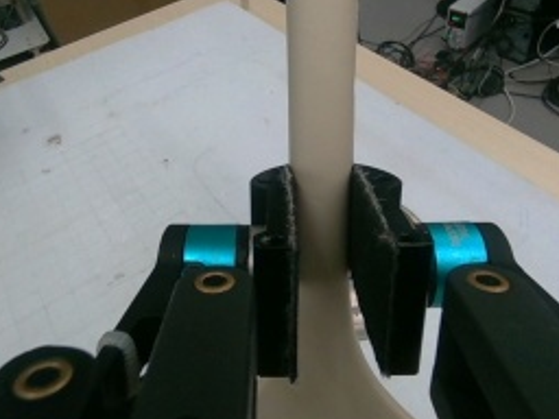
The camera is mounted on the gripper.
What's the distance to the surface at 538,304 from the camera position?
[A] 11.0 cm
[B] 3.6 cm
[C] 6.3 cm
C
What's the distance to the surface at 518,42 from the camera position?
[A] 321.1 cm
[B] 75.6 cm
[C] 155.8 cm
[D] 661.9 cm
C
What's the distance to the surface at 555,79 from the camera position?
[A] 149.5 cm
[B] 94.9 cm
A
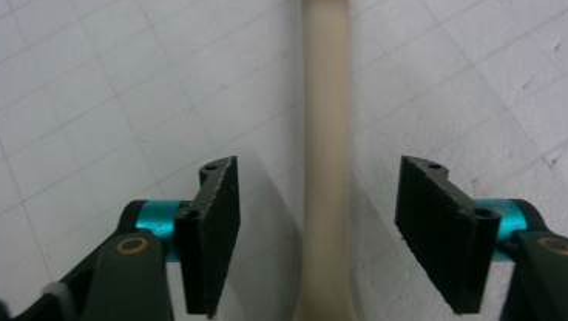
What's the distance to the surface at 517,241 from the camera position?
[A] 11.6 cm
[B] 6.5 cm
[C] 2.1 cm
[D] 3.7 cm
B
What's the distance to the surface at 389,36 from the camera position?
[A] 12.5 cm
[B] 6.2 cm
A
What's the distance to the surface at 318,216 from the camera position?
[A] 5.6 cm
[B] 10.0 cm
B
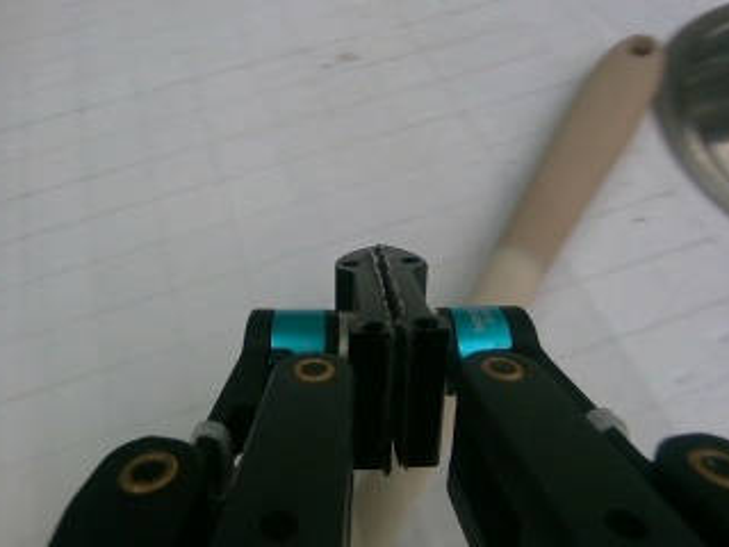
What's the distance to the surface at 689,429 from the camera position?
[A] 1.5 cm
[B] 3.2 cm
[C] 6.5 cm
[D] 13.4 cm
D
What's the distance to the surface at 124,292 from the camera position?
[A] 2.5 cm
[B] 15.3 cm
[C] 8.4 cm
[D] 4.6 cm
B
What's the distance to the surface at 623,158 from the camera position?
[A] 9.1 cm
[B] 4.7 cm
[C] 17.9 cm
C
